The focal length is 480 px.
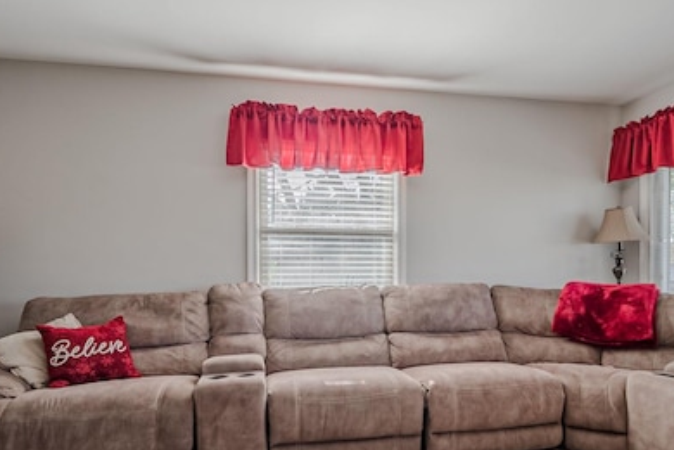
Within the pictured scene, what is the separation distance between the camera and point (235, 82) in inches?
141

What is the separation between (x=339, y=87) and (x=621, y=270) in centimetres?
272

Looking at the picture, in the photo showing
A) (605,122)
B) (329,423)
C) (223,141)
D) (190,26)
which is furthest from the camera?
(605,122)

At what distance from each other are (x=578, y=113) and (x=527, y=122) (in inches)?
19.0

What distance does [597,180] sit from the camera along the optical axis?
4.15 meters

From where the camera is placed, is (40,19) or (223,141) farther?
(223,141)

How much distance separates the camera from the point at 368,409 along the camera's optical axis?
2.46 metres

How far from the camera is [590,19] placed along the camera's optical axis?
2.81 m

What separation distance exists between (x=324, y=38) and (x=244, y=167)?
1.05 m

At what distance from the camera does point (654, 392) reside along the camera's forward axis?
7.82 ft

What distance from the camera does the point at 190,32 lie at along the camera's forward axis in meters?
2.94

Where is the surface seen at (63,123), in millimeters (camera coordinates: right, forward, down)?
(-1848, 3311, -667)

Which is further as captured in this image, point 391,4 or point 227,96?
point 227,96

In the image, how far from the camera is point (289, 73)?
3519 mm

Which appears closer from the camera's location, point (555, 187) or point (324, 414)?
point (324, 414)

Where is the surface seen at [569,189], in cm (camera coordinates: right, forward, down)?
(196, 409, -28)

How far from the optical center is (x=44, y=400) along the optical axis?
2.15 meters

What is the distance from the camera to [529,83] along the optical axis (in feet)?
12.3

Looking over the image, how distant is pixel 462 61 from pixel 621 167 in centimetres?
171

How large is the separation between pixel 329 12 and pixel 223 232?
162 cm

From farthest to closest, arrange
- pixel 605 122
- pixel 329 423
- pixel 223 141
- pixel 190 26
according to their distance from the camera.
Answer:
1. pixel 605 122
2. pixel 223 141
3. pixel 190 26
4. pixel 329 423

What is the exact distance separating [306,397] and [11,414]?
4.45 ft

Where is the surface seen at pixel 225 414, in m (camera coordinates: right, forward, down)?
(-0.55, 2.31, 0.95)
